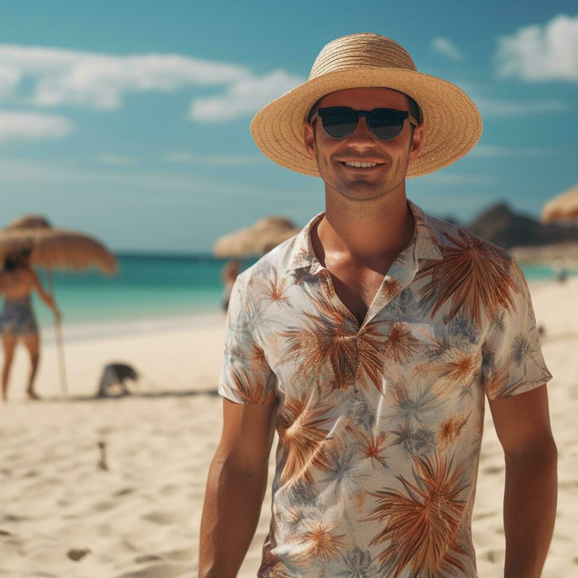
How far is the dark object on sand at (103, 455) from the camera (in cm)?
429.7
